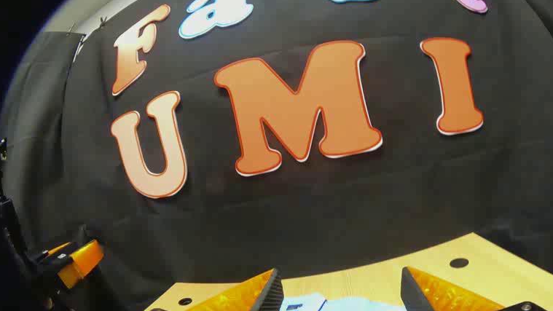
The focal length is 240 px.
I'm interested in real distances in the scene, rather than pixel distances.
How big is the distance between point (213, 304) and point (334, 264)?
594mm

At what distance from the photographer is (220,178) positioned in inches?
23.01

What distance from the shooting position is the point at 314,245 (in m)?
0.580

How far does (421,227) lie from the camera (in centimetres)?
52.5

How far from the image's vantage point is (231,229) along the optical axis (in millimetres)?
602

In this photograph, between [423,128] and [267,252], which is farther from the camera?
[267,252]

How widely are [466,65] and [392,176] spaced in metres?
0.419

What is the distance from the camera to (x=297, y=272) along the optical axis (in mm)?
606

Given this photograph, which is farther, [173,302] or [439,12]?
[173,302]

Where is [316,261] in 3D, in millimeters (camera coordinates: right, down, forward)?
(99, 340, 590)

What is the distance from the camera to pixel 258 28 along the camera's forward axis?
50.6cm

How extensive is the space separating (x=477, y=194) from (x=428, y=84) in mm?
399

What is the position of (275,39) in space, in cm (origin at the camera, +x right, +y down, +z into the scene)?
(-1.9, -31.6, 50.4)

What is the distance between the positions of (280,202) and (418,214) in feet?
1.229

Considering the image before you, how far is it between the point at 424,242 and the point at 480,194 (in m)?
0.245

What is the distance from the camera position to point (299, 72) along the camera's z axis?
509 millimetres

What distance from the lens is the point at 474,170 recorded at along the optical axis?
18.84 inches

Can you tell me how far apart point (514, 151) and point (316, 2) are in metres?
0.768

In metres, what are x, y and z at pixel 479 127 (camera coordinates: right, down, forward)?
(0.540, -0.102, 0.456)

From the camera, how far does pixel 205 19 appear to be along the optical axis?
52.4cm
